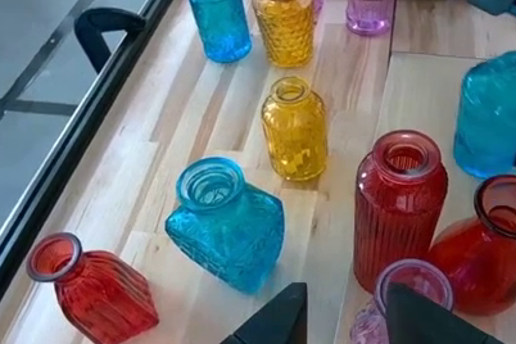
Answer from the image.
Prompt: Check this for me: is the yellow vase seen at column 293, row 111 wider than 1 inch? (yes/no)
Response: yes

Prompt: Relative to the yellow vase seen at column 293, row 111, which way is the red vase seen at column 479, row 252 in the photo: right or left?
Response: right

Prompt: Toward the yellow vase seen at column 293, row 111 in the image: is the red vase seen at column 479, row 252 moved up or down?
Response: up

